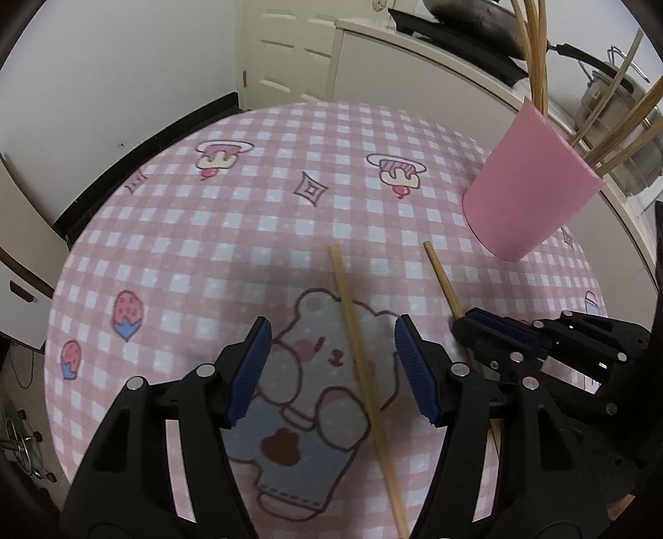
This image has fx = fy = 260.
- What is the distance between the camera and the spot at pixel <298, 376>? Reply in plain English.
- The spot at pixel <298, 376> sits about 4.7 inches away.
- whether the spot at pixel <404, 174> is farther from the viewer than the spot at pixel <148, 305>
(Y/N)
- Y
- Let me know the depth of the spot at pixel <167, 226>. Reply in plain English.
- Close to 5.9 inches.
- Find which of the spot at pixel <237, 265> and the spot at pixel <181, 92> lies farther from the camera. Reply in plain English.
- The spot at pixel <181, 92>, it's more distant.
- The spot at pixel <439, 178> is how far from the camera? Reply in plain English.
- Maybe 8.2 inches.
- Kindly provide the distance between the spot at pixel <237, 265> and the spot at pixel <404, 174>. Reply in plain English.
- 5.9 inches
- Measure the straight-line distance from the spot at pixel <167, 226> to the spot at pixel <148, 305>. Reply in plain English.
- Around 2.2 inches.
